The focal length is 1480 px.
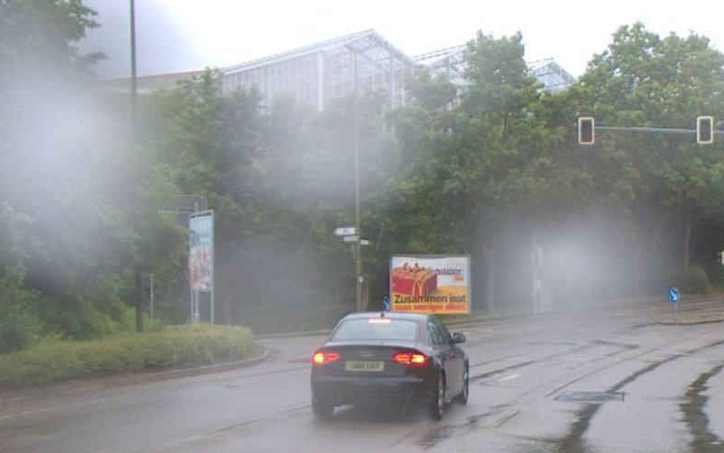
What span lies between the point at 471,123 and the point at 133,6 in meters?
36.6

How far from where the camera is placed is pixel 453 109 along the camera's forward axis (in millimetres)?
70630

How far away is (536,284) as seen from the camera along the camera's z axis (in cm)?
6864

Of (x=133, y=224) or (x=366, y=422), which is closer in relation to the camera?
(x=366, y=422)

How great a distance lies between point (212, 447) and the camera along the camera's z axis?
16.2 meters

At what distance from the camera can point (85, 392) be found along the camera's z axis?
25.0 meters

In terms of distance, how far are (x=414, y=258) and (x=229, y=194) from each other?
8806 millimetres

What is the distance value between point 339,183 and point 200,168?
20.6ft

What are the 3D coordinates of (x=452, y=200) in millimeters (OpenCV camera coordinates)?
(4213, -1148, 69349)

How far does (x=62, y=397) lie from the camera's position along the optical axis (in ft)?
78.5

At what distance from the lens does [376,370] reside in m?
19.1

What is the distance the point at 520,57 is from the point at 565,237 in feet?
33.0

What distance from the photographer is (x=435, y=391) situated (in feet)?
62.7

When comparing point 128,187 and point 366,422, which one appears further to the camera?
point 128,187

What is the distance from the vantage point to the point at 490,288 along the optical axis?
70500 mm

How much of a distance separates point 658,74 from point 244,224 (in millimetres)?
24698

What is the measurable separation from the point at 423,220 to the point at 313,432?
51302 millimetres

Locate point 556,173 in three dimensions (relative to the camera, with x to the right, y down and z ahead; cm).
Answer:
(946, -249, 7198)

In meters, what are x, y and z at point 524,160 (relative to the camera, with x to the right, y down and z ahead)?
(7.75, -3.03, 70.76)

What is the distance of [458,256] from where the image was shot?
227 feet
